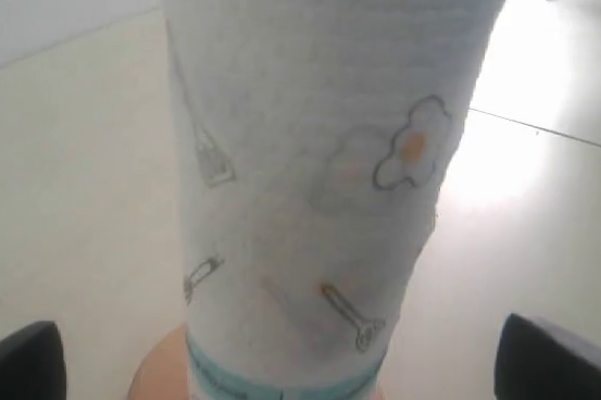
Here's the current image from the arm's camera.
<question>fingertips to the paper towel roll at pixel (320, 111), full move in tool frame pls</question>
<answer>right 6 mm, then up 57 mm, then forward 14 mm</answer>
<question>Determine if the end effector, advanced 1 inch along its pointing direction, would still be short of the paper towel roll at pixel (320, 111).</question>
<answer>no</answer>
